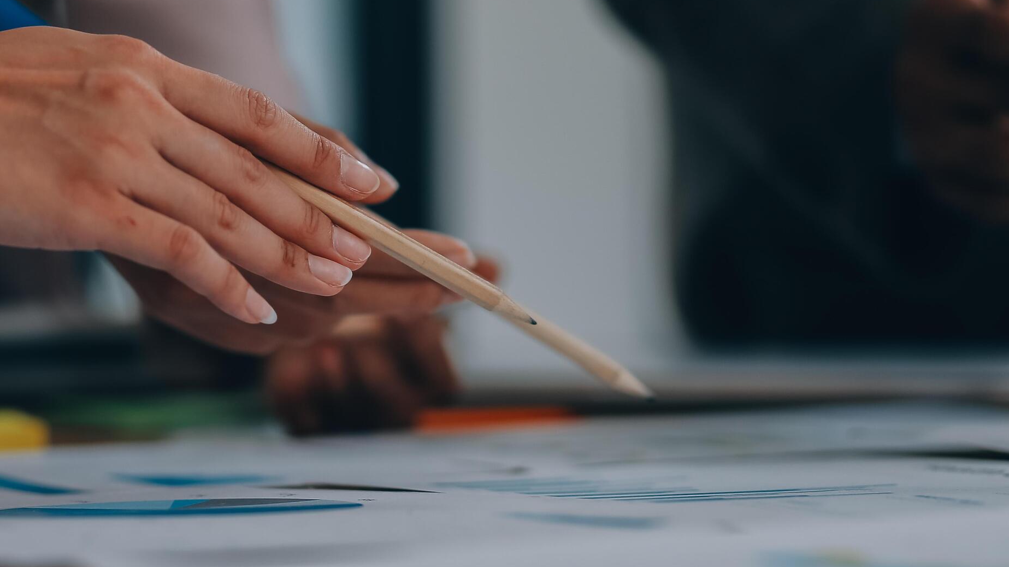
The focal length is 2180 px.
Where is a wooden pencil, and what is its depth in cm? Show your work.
Pixel: (465, 284)
Edges: (269, 165), (651, 396)
Apparent size = sqrt((651 - 269)^2 + (396 - 165)^2) = 446 px
Physical size: about 14.5 cm
Distance from the camera = focal length * physical size / apparent size = 2180 * 14.5 / 446 = 70.9 cm
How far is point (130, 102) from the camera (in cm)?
68.4
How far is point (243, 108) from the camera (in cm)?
70.1
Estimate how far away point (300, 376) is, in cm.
89.0
